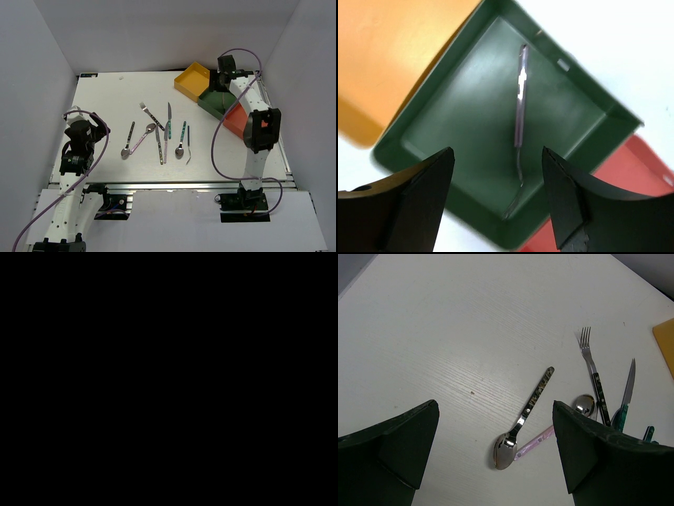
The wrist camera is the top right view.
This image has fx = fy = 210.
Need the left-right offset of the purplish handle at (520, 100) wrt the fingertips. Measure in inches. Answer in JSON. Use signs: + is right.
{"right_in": 1}

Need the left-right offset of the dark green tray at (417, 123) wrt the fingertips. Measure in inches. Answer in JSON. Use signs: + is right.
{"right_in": -4}

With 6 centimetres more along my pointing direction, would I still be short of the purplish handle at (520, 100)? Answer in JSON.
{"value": true}

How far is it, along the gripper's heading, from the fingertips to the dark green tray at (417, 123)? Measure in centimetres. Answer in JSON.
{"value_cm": 8}

